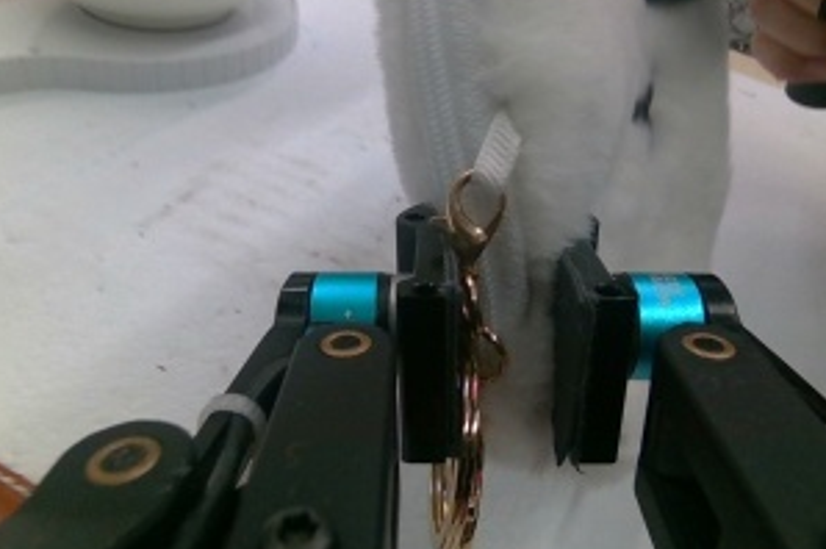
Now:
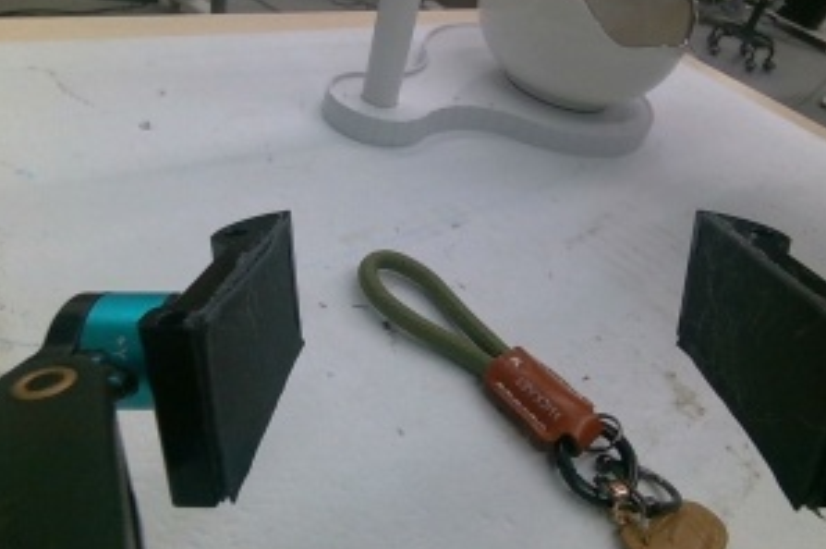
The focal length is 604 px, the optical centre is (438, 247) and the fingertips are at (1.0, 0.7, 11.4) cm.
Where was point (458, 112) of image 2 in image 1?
out of view
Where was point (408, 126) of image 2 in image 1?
out of view
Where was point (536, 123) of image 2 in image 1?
[108, 61]
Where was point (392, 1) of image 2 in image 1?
out of view
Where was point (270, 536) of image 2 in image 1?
out of view
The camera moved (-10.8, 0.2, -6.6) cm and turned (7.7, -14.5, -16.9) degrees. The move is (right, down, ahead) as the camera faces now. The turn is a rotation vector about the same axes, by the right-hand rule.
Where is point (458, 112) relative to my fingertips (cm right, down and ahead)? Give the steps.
Same point in image 1: out of view, so can't triangulate
Estimated depth ≈ 35.0 cm
Right of the camera = (x - centre x) × depth / focal length = (458 - 438) × 35.0 / 604 = 1.2 cm
Down from the camera = (y - centre y) × depth / focal length = (112 - 247) × 35.0 / 604 = -7.8 cm
From the fingertips = (right, down, depth) - fingertips = (1.2, -7.8, 35.0) - (1.0, 0.7, 11.4) = (0.2, -8.5, 23.6) cm
Is that point where the fingertips would close? no
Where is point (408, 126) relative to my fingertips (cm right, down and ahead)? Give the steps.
Same point in image 1: out of view, so can't triangulate
Estimated depth ≈ 32.0 cm
Right of the camera = (x - centre x) × depth / focal length = (408 - 438) × 32.0 / 604 = -1.6 cm
Down from the camera = (y - centre y) × depth / focal length = (126 - 247) × 32.0 / 604 = -6.4 cm
From the fingertips = (right, down, depth) - fingertips = (-1.6, -6.4, 32.0) - (1.0, 0.7, 11.4) = (-2.6, -7.1, 20.6) cm
Is that point where the fingertips would close? no
